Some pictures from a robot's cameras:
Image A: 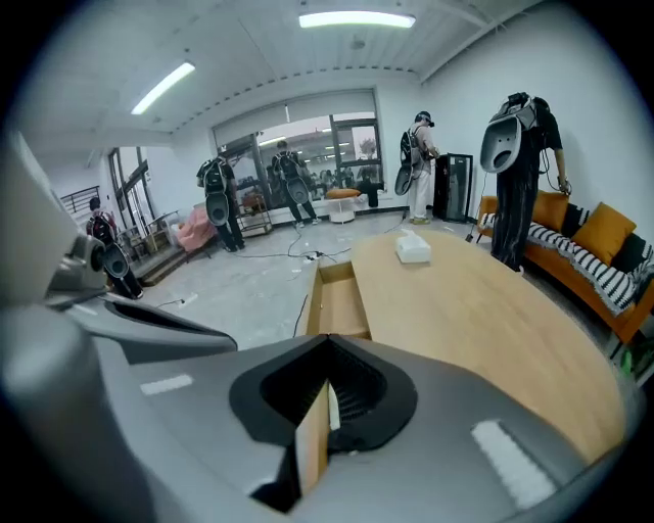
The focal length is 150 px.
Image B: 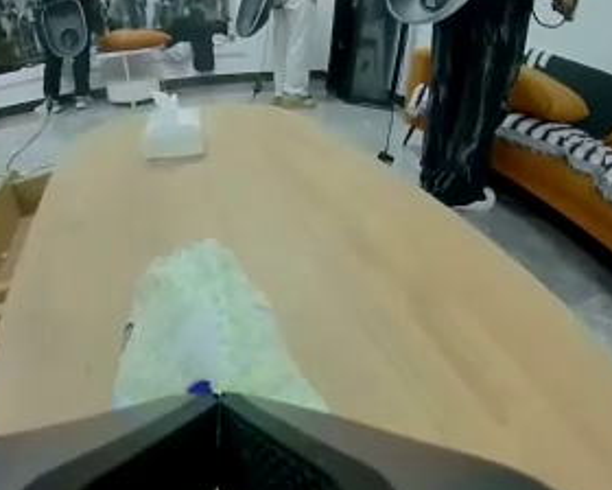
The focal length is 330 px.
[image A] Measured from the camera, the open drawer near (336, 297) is 53 cm away.
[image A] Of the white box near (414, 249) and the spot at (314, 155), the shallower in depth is the white box near (414, 249).
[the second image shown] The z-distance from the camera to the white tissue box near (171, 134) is 43 cm.
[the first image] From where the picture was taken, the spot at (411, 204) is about 203 cm away.
